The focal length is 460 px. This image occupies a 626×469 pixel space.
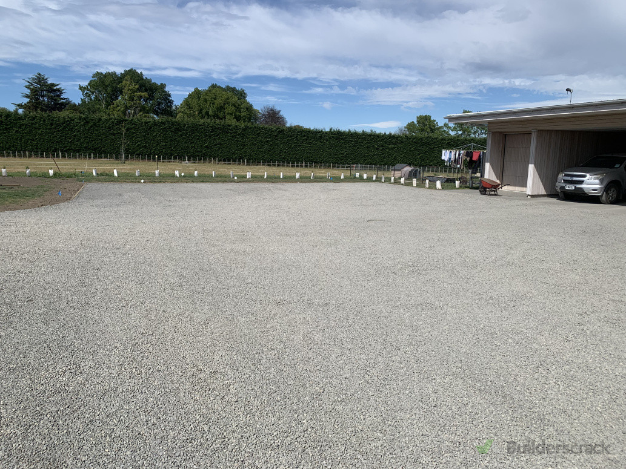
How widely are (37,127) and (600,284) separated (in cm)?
3802

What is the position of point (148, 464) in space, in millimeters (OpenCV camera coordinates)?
(-975, 1368, 2742)

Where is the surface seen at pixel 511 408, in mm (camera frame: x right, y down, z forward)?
(1451, 1270, 3371)

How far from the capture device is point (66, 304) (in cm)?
532

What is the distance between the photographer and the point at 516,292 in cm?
610

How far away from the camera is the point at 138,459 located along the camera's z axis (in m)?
2.78

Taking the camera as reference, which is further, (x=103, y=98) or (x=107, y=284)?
(x=103, y=98)

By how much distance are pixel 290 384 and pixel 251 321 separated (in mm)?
1406

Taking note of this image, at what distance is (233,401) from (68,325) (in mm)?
2344

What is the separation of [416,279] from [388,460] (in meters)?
4.02

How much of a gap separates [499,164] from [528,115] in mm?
4452

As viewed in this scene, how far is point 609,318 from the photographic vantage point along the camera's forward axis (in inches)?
204

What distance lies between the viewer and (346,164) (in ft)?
134

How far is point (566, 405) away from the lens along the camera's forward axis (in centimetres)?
340

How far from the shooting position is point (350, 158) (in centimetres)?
4119

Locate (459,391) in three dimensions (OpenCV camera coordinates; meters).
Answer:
(1.13, 1.22, 3.58)

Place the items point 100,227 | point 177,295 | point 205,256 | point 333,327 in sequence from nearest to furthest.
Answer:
1. point 333,327
2. point 177,295
3. point 205,256
4. point 100,227

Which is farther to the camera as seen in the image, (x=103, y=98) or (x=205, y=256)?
(x=103, y=98)

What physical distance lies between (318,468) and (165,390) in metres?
1.41

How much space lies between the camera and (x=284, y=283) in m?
6.41

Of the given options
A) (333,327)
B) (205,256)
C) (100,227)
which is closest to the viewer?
(333,327)

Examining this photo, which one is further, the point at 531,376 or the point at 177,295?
the point at 177,295

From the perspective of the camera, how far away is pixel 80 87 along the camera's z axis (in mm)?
77375
